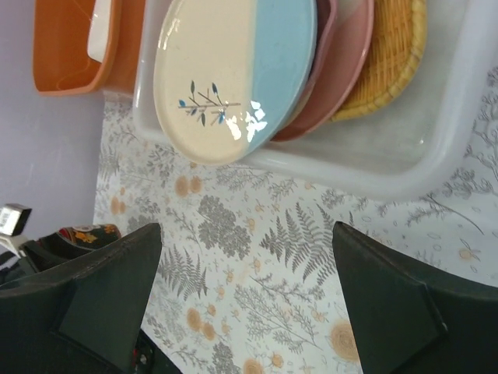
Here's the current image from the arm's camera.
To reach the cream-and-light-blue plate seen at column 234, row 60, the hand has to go left.
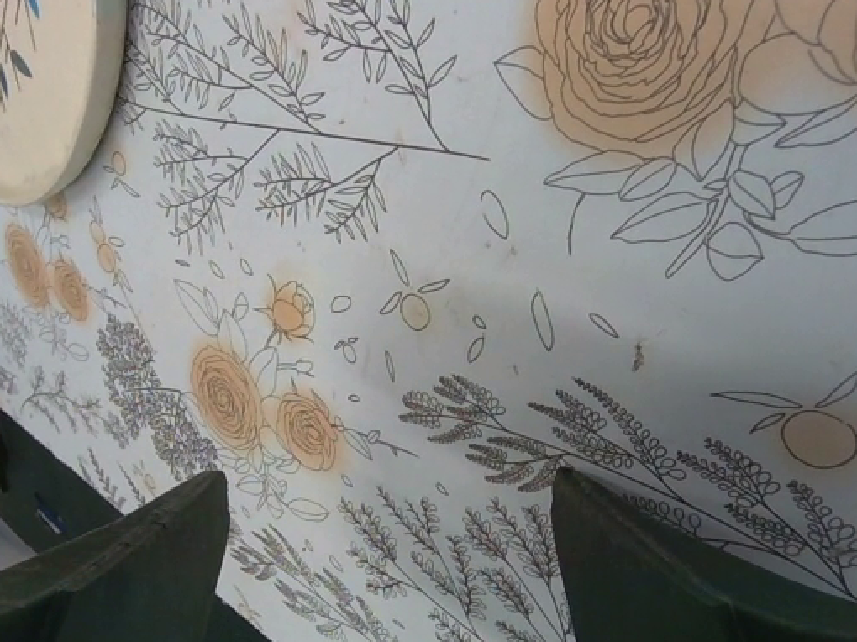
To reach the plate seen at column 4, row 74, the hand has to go left.
